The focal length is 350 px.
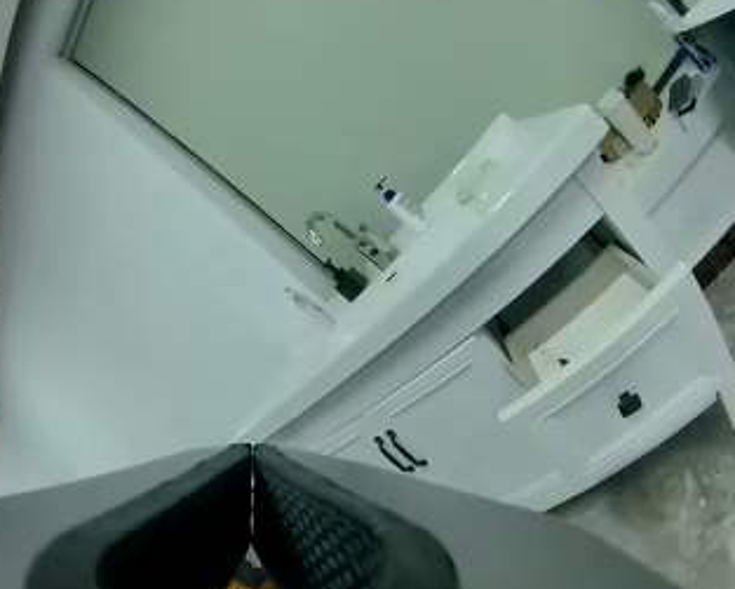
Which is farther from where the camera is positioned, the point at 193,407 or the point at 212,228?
the point at 193,407

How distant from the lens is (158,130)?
46.19 inches

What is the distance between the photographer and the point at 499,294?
60.5 cm

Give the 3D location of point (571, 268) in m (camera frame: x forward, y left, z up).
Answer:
(0.664, -0.386, 0.043)

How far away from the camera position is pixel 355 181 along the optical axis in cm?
117.8

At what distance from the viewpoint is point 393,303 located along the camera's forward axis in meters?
0.620

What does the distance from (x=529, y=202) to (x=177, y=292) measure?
126.3cm

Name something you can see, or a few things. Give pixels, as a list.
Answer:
- open drawer (616, 341)

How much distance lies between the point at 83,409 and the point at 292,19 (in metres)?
2.566

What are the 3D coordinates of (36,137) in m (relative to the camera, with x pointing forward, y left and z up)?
(1.091, 1.514, 0.752)

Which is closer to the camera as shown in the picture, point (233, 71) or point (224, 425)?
point (233, 71)

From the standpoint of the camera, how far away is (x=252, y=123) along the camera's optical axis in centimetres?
113.6

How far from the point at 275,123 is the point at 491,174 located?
0.756m

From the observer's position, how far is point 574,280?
2.039ft

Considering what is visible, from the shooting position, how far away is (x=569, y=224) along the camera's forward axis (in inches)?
21.39

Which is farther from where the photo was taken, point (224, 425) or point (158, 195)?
point (224, 425)

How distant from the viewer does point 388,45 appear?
98.7 centimetres

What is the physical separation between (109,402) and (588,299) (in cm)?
230.1
